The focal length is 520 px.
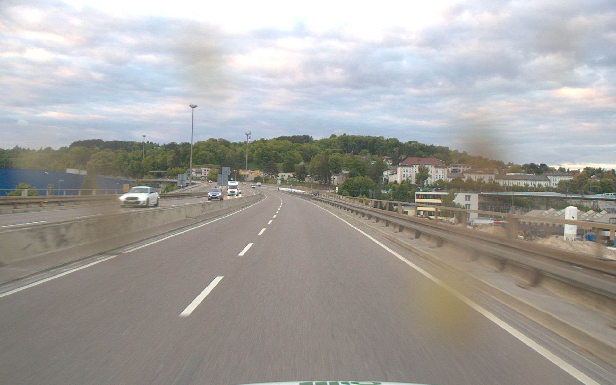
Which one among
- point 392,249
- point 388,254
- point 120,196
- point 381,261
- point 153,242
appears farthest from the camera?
point 120,196

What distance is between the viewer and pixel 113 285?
822 cm

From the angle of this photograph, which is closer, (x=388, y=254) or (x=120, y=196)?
(x=388, y=254)

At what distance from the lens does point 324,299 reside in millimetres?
7338

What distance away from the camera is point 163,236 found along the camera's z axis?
1692cm

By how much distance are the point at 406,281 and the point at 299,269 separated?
88.5 inches

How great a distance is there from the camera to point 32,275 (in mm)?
8972

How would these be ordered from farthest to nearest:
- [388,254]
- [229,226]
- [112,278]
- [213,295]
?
1. [229,226]
2. [388,254]
3. [112,278]
4. [213,295]

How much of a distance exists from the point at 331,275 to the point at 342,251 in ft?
12.4

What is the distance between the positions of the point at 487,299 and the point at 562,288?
3.23 ft

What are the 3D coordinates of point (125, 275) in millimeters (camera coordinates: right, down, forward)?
(-3336, 1457, 9225)

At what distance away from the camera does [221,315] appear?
644cm

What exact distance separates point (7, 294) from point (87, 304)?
152 centimetres

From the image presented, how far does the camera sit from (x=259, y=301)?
7111 millimetres

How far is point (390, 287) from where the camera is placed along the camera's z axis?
8.25m

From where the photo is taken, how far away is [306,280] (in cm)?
898

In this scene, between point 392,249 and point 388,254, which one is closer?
point 388,254

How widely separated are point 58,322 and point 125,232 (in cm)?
1039

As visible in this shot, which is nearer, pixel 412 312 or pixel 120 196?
pixel 412 312

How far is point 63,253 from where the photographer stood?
446 inches

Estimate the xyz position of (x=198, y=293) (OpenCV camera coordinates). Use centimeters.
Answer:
(-168, 145, 760)

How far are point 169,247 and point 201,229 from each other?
601 centimetres

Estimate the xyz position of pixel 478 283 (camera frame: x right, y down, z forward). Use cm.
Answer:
(270, 146, 845)
